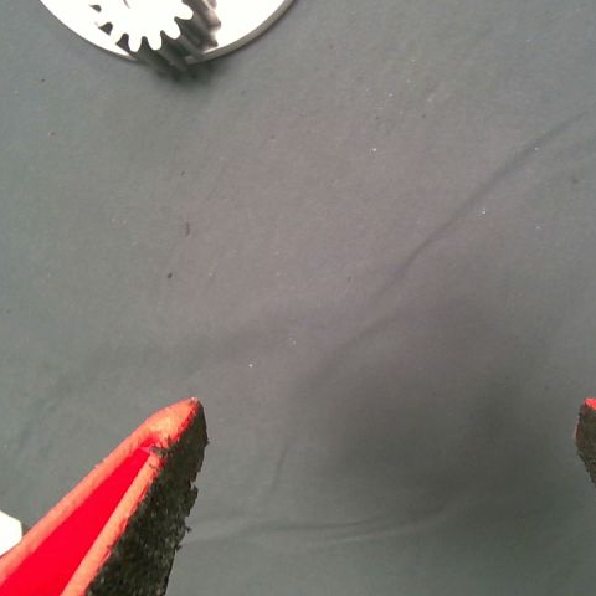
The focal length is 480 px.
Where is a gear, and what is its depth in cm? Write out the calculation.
Position in the image: (168, 34)
Opposite edges: (109, 36), (214, 36)
Apparent size = 214 - 109 = 105 px
Real size: about 3.9 cm
Depth = focal length * real size / apparent size = 480 * 3.9 / 105 = 17.8 cm
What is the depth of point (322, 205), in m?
0.210
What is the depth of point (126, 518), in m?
0.065
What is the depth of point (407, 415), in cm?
21.9
